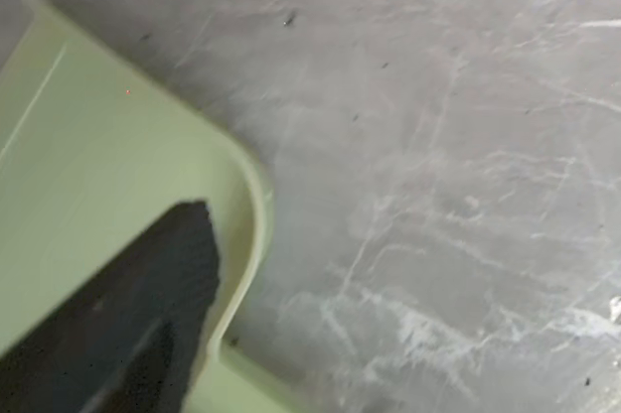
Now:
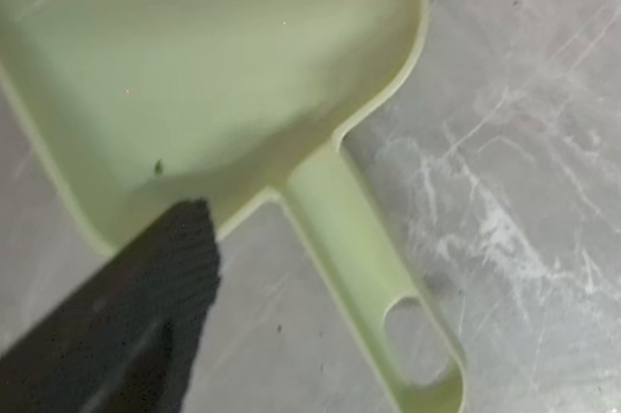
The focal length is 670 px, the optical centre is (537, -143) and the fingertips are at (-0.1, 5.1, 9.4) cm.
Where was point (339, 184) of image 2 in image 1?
[234, 390]
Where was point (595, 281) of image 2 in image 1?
[519, 327]
